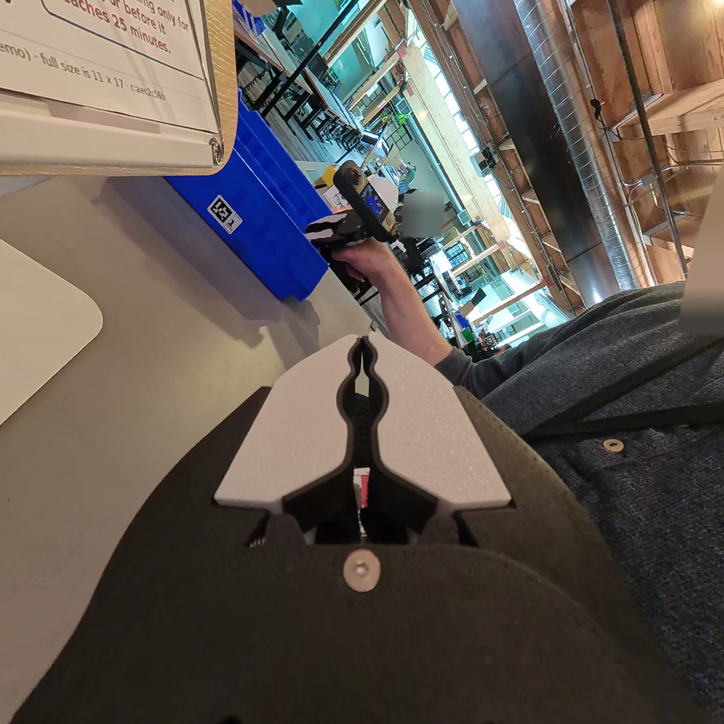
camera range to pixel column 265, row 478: 68 mm
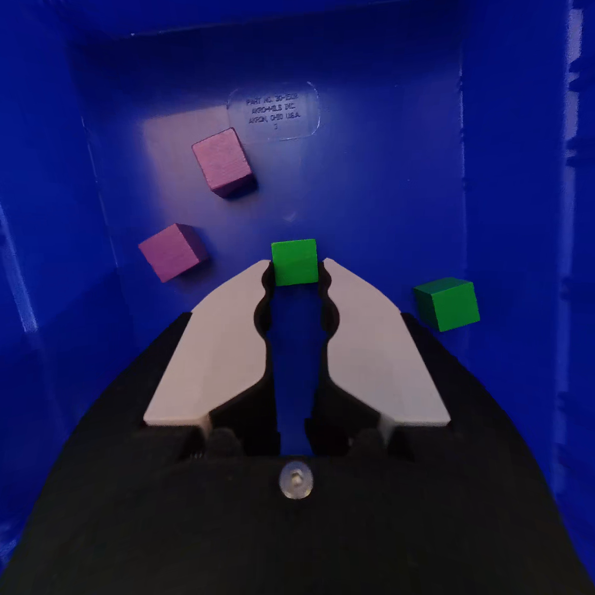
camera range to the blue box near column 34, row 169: 106 mm
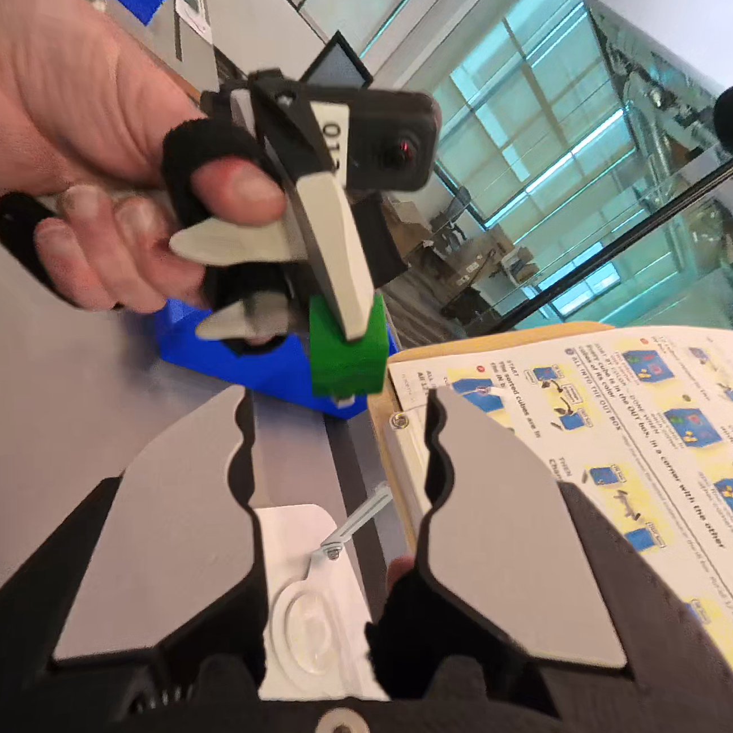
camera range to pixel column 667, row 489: 303 mm
